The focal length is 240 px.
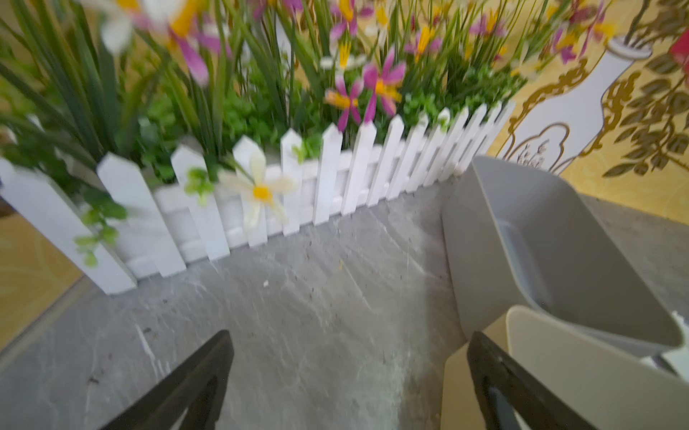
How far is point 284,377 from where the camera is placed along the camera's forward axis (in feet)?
0.596

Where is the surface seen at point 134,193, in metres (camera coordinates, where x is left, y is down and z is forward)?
(0.134, -0.009, 0.151)

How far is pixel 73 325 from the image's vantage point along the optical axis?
0.181 metres

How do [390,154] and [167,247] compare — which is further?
[390,154]

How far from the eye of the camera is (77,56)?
4.85 inches

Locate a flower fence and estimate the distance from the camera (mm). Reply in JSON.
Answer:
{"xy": [335, 178], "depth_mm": 248}

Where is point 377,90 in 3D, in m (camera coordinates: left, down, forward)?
(-0.018, -0.062, 0.134)

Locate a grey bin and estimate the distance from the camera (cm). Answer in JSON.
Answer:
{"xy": [552, 245], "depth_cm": 30.7}

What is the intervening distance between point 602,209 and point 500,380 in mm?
532

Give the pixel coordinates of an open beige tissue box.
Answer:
(582,375)

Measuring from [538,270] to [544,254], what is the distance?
28mm

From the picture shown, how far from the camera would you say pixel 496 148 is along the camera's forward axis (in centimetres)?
46.7

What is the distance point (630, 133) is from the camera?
402mm

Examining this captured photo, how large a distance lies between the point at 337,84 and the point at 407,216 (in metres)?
0.198

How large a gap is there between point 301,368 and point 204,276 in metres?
0.117

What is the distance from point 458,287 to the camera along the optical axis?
24.8 cm

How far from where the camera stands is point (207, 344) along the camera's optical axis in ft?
0.276

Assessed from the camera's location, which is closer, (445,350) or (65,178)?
(65,178)

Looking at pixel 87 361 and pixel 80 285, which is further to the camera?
pixel 80 285

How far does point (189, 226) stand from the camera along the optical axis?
0.198m
